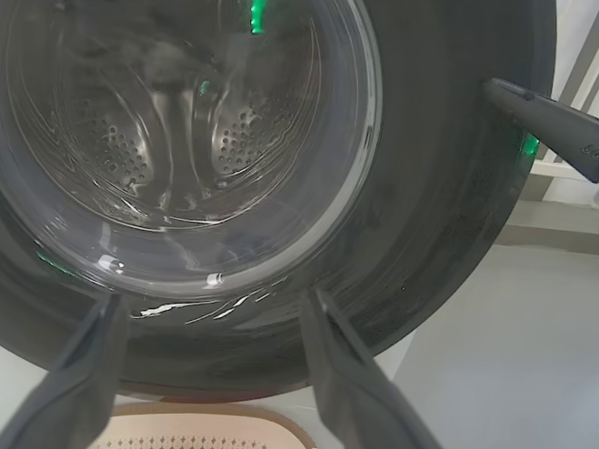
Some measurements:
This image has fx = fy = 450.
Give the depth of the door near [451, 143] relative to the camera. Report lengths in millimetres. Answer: 339 mm, roughly.
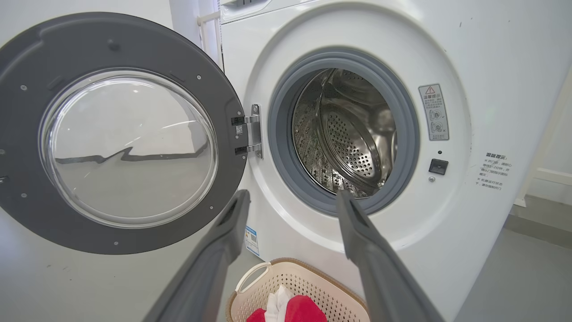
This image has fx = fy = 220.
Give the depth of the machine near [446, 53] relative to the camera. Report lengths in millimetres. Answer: 266 mm, roughly.
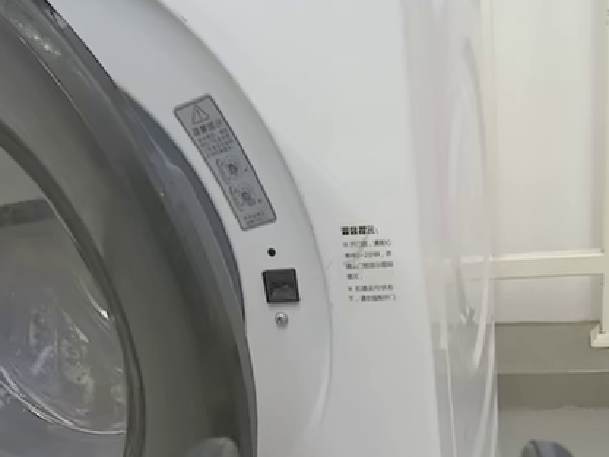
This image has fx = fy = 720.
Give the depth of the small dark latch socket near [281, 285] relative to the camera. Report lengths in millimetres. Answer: 460 mm, roughly.
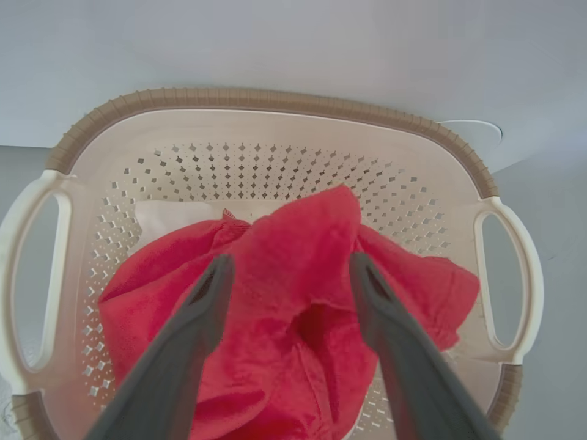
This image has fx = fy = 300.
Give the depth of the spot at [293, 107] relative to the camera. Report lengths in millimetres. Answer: 209 mm, roughly.
